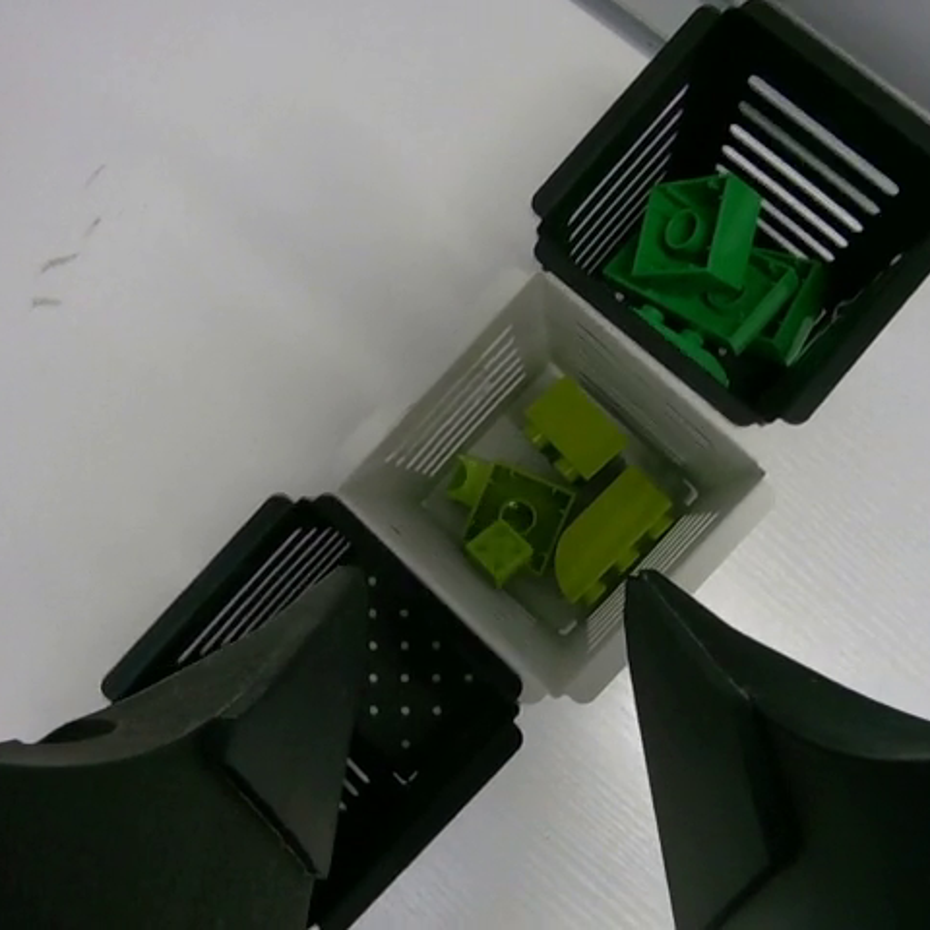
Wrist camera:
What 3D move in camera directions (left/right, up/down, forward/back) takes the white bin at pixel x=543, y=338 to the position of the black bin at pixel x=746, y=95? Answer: right 55 mm, up 63 mm, back 30 mm
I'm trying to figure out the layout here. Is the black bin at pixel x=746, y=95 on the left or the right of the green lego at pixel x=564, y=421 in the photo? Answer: right
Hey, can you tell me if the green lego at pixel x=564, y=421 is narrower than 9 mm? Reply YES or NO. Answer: NO
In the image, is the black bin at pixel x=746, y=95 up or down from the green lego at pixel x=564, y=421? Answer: up
